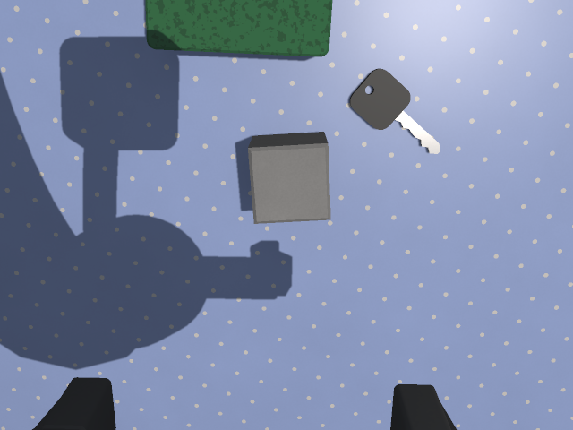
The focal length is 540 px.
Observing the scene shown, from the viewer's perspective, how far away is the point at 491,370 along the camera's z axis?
29.1 cm

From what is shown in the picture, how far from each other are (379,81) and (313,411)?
0.18 metres

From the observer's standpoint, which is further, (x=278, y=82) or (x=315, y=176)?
(x=278, y=82)

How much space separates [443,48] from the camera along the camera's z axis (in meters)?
0.24

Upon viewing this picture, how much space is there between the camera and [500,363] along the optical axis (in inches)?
11.40

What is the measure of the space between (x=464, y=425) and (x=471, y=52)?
0.649 ft

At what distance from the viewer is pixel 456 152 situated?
0.26 m

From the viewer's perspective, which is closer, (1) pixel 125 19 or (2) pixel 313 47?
(2) pixel 313 47

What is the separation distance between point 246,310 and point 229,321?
0.01 meters

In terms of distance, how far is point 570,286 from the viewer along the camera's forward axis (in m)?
0.28

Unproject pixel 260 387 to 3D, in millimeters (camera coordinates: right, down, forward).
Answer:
(-14, 94, 296)

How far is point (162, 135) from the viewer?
0.26 m

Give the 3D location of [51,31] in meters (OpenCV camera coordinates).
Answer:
(-0.105, -0.082, 0.241)

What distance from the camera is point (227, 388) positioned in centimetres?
29.6

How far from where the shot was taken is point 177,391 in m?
0.30

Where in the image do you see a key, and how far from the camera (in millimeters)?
[389, 106], 246 millimeters

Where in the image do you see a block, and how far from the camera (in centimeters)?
(289, 177), 22.6 centimeters

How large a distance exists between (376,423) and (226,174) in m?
0.16
